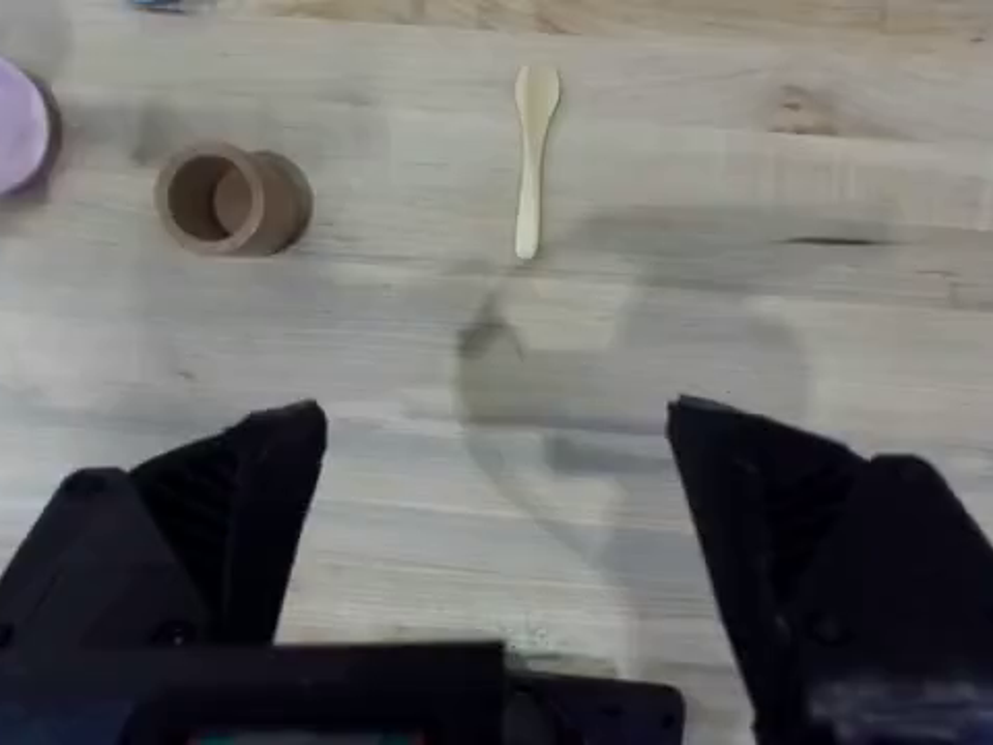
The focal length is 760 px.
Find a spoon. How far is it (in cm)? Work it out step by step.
Position in the image: (532, 154)
Endpoints: (537, 67), (537, 255)
Size in the image = 255 - 67 = 188 px
Physical size ≈ 10.5 cm
Distance = focal length * physical size / size in the image = 760 * 10.5 / 188 = 42.4 cm
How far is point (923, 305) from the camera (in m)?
0.433
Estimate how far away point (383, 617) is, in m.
0.472
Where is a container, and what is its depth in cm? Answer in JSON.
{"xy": [230, 201], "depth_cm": 44.4}
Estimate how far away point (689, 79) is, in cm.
42.4
